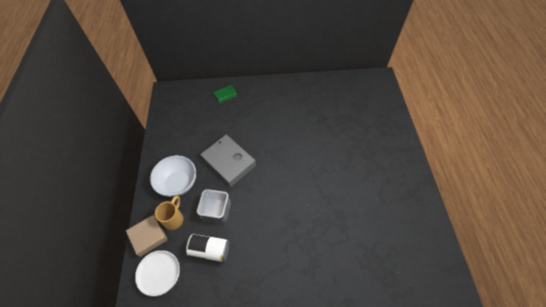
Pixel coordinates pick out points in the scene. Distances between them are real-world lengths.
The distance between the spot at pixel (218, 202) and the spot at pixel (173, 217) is 0.17 m.
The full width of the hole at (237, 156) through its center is 0.03 m.
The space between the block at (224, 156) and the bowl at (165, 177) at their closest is 0.05 m.
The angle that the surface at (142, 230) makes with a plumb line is 90 degrees.
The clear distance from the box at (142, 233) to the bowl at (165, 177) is 0.07 m.
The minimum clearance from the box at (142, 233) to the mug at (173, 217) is 0.01 m.
